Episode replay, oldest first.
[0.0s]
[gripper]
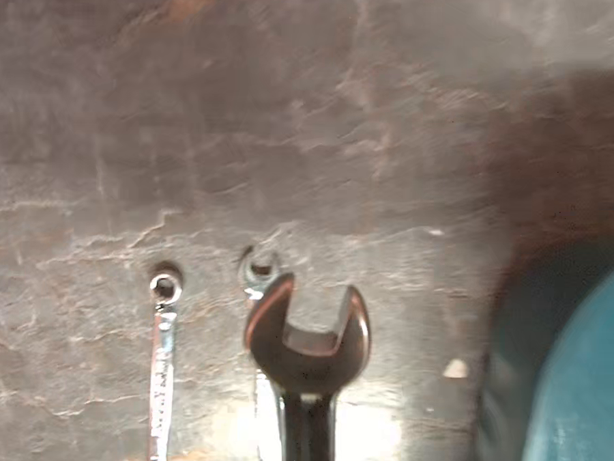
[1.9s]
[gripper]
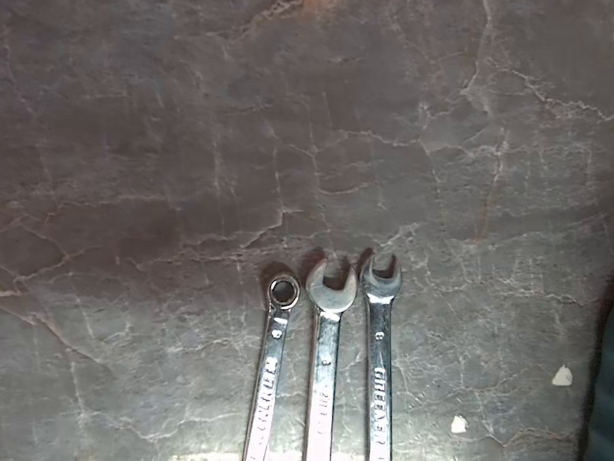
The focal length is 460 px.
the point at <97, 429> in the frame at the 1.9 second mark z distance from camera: 164 mm
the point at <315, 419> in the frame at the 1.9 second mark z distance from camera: 172 mm
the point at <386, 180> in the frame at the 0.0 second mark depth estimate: 182 mm
